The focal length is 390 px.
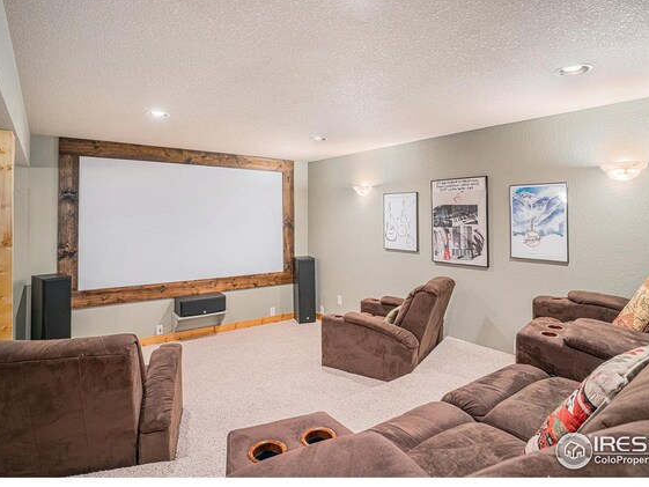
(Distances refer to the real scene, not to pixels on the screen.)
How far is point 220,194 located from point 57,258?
6.86ft

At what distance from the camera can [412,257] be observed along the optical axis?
4.96 metres

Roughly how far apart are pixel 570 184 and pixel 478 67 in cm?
174

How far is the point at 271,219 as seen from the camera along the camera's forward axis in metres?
6.05

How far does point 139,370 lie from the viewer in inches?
82.7

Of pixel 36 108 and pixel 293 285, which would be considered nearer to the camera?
pixel 36 108

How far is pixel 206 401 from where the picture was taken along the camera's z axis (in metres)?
3.25

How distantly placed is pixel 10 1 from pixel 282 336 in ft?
14.1

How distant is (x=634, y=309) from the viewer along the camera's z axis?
9.13ft

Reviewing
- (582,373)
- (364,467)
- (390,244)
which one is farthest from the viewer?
(390,244)

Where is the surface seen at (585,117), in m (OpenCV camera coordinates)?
(2.33, -1.12, 3.45)

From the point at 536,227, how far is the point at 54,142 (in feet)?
17.2

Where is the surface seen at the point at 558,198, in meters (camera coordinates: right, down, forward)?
(2.20, -0.42, 3.64)

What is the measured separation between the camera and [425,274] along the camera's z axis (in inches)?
190

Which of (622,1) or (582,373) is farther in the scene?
(582,373)

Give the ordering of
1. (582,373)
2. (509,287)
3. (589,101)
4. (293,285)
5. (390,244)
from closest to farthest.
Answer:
1. (582,373)
2. (589,101)
3. (509,287)
4. (390,244)
5. (293,285)

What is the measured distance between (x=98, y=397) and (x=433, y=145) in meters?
4.12

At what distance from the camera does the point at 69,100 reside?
3125 millimetres

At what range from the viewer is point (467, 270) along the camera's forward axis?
4385 mm

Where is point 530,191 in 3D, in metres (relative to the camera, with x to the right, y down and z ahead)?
(2.03, -0.51, 3.82)

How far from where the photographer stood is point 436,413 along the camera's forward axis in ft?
6.42

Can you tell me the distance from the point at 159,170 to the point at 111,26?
3.25 meters
